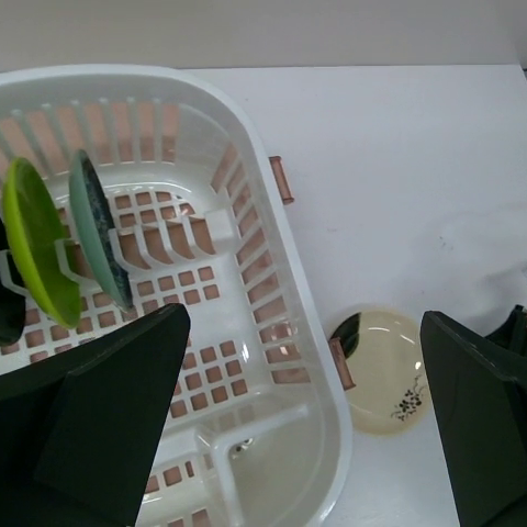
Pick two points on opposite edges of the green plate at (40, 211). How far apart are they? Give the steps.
Real size ~ 13.1 cm
Opposite edges: (19, 158), (56, 321)
Apparent size = sqrt((56 - 19)**2 + (321 - 158)**2) = 167 px
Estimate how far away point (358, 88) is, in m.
0.634
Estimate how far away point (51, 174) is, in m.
0.429
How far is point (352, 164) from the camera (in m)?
0.599
